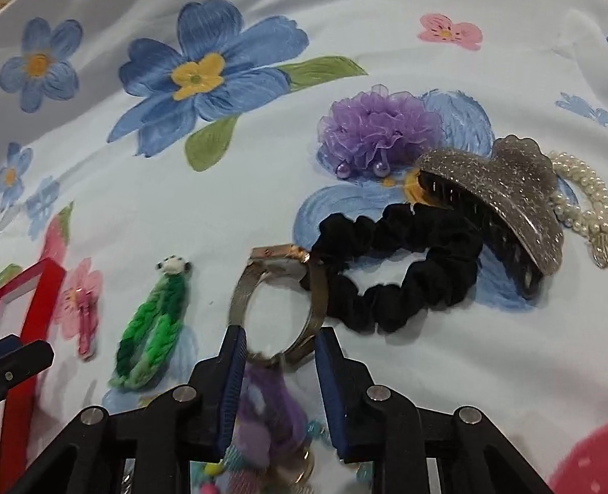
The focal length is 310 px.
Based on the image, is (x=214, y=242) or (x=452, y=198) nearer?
(x=452, y=198)

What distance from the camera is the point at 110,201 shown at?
273mm

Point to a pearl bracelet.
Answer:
(590, 206)

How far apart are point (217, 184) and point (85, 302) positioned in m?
0.153

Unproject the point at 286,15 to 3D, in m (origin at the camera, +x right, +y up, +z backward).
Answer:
(-0.016, 0.305, -0.328)

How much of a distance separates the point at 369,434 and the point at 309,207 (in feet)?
0.464

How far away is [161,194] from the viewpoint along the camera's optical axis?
0.808ft

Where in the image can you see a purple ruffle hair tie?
(378, 130)

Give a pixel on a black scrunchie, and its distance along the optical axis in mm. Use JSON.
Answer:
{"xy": [398, 262], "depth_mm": 145}

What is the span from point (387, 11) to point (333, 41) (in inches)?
3.61

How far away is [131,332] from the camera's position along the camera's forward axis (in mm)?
168

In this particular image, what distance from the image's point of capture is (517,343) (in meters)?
0.110

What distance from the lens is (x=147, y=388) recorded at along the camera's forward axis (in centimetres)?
15.5

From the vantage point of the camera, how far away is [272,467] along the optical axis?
112mm

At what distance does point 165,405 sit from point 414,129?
18.2 cm

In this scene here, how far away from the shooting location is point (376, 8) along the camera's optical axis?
0.298m

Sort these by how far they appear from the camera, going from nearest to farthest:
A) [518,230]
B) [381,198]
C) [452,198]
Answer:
[518,230] → [452,198] → [381,198]

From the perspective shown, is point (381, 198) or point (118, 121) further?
point (118, 121)

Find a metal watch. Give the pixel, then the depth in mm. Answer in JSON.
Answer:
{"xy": [271, 302], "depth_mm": 162}

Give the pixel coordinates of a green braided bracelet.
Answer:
(155, 327)

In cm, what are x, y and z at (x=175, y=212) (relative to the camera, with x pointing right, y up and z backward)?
(-10.0, 2.8, -22.9)

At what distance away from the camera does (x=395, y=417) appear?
2.56 inches
